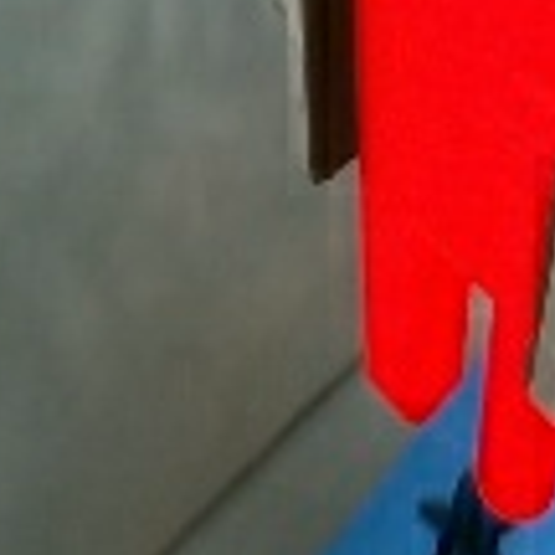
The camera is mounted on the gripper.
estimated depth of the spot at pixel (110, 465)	38.9 cm
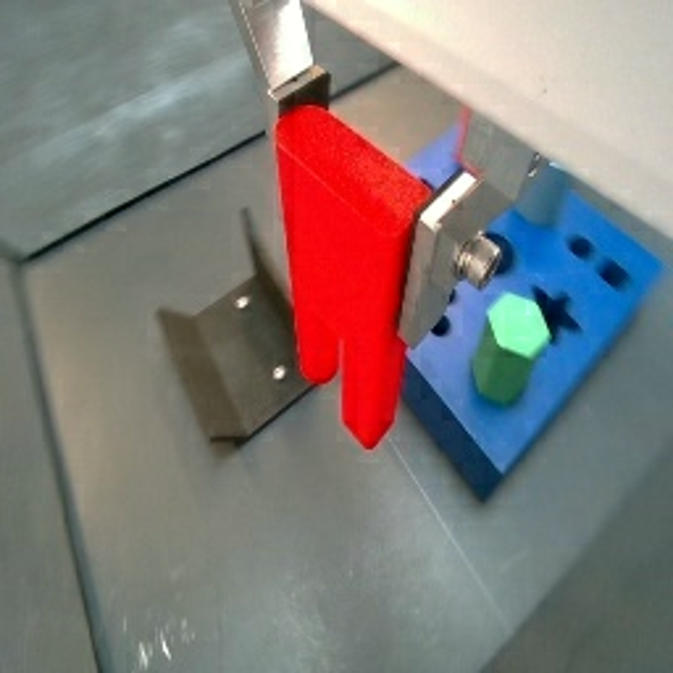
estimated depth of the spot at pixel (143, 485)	34.5 cm
